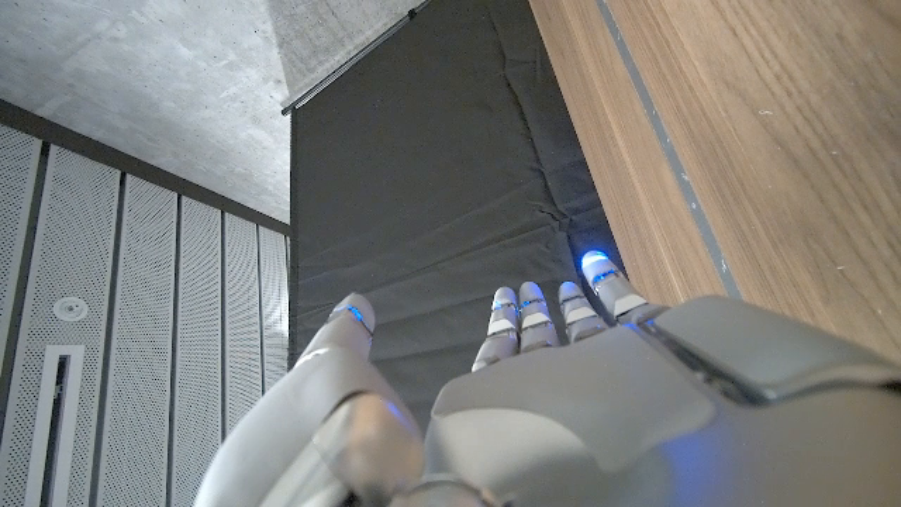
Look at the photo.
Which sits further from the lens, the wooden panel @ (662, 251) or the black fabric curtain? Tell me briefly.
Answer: Probably the black fabric curtain.
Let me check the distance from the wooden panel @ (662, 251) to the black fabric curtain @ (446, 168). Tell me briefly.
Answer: Somewhere around 56.5 cm.
